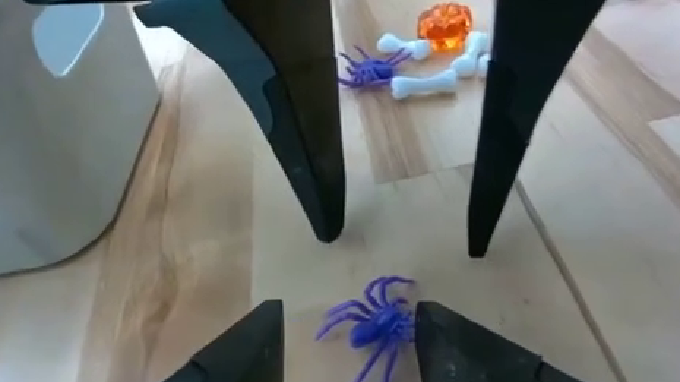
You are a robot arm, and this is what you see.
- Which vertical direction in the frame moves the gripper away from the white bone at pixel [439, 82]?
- down
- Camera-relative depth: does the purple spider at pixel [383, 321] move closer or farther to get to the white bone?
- farther
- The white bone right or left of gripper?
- right
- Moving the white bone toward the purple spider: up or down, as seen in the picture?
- down
